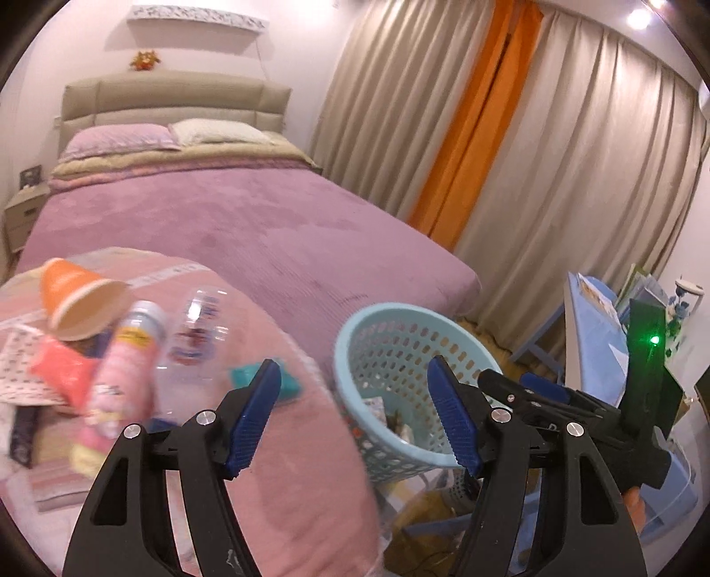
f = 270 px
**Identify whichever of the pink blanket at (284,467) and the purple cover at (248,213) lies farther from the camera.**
The purple cover, it's more distant.

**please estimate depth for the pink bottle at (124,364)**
0.146 m.

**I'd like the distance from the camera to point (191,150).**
Close to 1.158 m.

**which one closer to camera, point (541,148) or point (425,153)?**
It looks like point (541,148) is nearer.

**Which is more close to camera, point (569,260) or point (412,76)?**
Point (569,260), by the look of it.

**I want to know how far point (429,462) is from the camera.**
It's 0.230 m away.

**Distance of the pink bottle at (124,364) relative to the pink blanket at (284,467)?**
Around 0.149 m.

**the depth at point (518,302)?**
I'd estimate 1.585 m.

